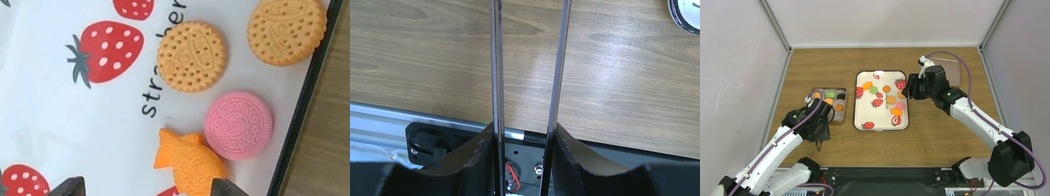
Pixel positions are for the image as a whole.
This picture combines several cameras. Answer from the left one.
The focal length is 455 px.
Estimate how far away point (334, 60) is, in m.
0.275
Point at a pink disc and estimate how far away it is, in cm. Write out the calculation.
Position in the image: (239, 124)
Edges: (204, 125), (274, 125)
Size in pixels = 274 − 204 = 70 px
Real size ≈ 4.5 cm
Distance from the camera = focal length × real size ÷ size in pixels = 455 × 4.5 ÷ 70 = 29.2 cm
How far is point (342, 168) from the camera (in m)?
0.274
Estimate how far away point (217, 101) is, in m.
0.295
